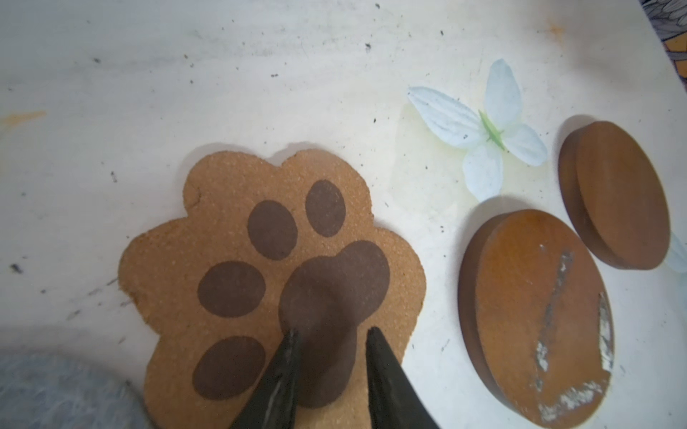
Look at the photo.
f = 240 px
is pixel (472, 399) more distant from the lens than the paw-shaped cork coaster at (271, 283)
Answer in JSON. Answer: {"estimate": true}
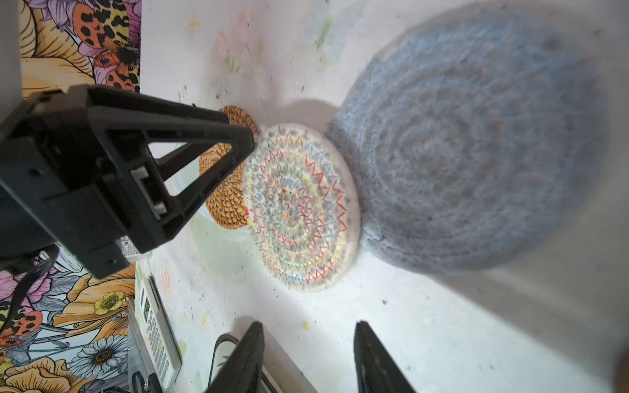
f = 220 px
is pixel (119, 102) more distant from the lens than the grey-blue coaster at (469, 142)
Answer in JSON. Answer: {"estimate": true}
